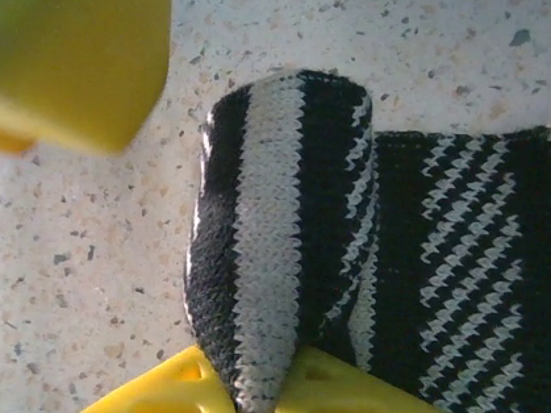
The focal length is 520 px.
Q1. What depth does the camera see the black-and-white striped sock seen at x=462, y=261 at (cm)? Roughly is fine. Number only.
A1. 9

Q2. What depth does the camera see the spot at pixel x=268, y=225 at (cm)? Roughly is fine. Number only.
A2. 8

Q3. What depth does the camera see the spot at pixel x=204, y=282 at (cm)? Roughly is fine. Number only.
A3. 8

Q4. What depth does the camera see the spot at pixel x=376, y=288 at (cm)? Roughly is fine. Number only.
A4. 10

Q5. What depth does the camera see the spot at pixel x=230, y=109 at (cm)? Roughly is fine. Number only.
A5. 9

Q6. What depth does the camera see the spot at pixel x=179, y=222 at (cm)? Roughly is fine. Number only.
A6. 13

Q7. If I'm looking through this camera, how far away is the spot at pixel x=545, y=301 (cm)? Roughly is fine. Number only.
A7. 9

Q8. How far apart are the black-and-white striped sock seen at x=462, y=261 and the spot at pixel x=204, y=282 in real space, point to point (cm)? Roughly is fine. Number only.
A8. 5

